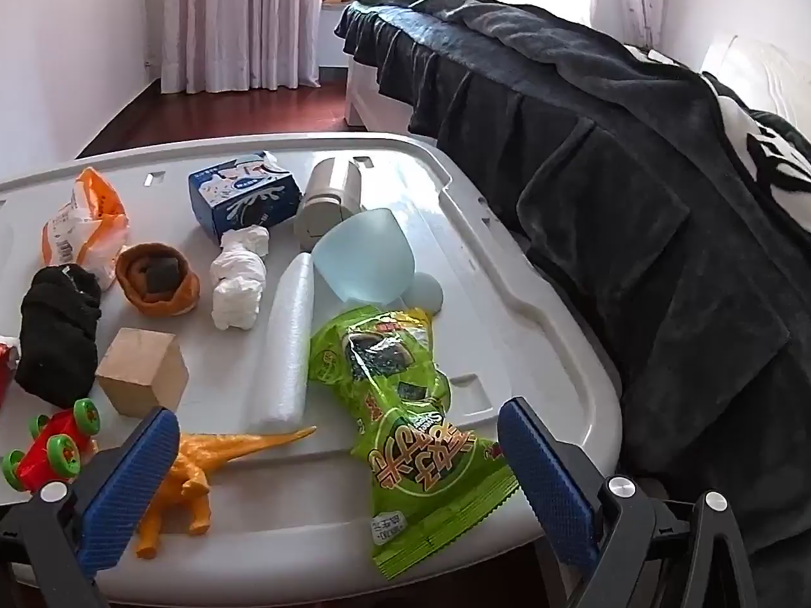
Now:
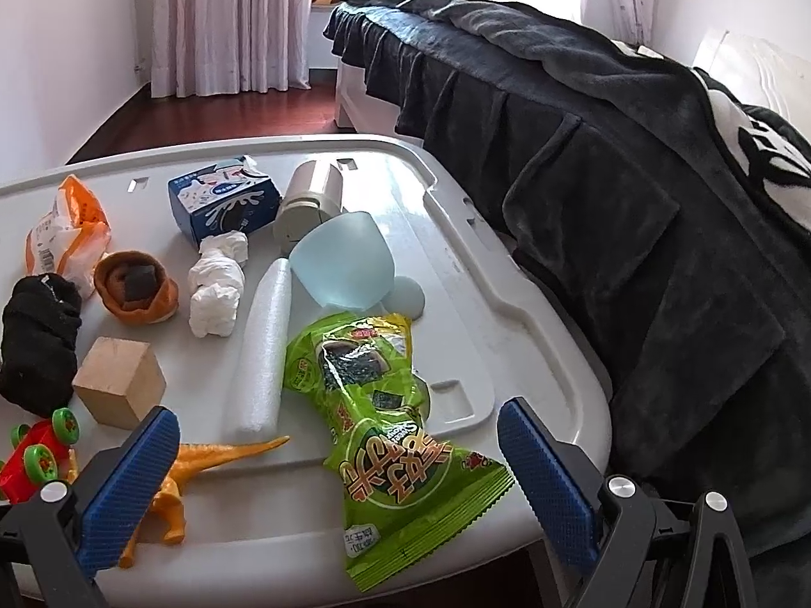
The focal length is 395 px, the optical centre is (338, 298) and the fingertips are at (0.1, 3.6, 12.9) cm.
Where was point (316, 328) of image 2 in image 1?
[341, 321]
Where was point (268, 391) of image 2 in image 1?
[295, 382]
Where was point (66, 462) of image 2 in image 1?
[88, 453]
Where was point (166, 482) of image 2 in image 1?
[194, 472]
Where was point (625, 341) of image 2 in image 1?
[635, 340]
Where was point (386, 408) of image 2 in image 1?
[411, 399]
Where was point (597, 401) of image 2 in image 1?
[608, 398]
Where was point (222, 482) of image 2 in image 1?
[249, 472]
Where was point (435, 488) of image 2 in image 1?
[459, 476]
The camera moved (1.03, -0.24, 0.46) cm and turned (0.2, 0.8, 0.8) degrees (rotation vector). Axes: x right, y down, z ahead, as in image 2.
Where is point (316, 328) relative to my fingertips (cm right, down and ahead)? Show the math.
Same point in image 1: (341, 321)
Lens distortion: small
Corrected for the turn = (341, 321) rotated by (-0.2, -0.8, -0.8) degrees = (336, 322)
Disparity in x = 336 - 316 = 20 px
Pixels from centre = 336 - 338 = -2 px
Depth = (focal length * move right - pixels from centre * move ahead) / disparity = (395 * 1.03 - (-2) * 0.46) / 20 = (406.85 - (-0.92)) / 20 = 407.77 / 20 = 20.4 cm
Right of the camera = (x - centre x) * depth / focal length = (316 - 338) * 20.4 / 395 = -1.1 cm
Down from the camera = (y - centre y) * depth / focal length = (328 - 298) * 20.4 / 395 = 1.5 cm
Offset = (right, down, depth) - fingertips = (-1.1, 1.5, 20.4) - (0.1, 3.6, 12.9) = (-1.2, -2.1, 7.5) cm
Would closing now pinch that exact spot? no
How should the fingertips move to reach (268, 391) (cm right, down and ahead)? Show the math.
Same point in image 1: (295, 382)
Lens distortion: small
Corrected for the turn = (295, 382) rotated by (-0.2, -0.8, -0.8) degrees = (291, 384)
Disparity in x = 291 - 268 = 23 px
Pixels from centre = 291 - 338 = -47 px
Depth = (focal length * move right - pixels from centre * move ahead) / disparity = (395 * 1.03 - (-47) * 0.46) / 23 = (406.85 - (-21.62)) / 23 = 428.47 / 23 = 18.6 cm
Right of the camera = (x - centre x) * depth / focal length = (268 - 338) * 18.6 / 395 = -3.3 cm
Down from the camera = (y - centre y) * depth / focal length = (391 - 298) * 18.6 / 395 = 4.4 cm
Offset = (right, down, depth) - fingertips = (-3.3, 4.4, 18.6) - (0.1, 3.6, 12.9) = (-3.4, 0.8, 5.7) cm
Would closing now pinch that exact spot? no
